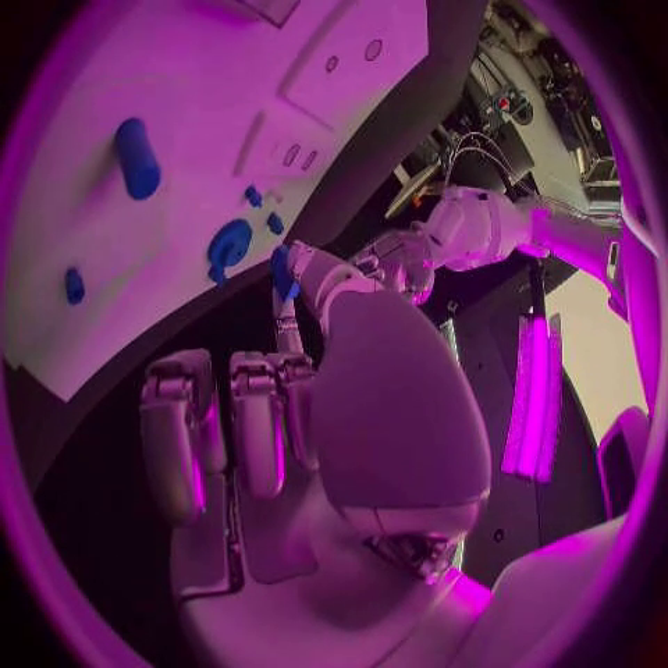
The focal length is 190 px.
What is the depth value of the point at (188,156)? 3.3 inches
Compared with the point at (441,323), is the point at (316,188) closer to the camera? Yes
The point at (160,308) closer than the point at (285,210)? Yes
How far back from the lens is the point at (292,127)? 5.0 inches
Please give distance of the point at (316,188) from the point at (441,323). 114.8 inches
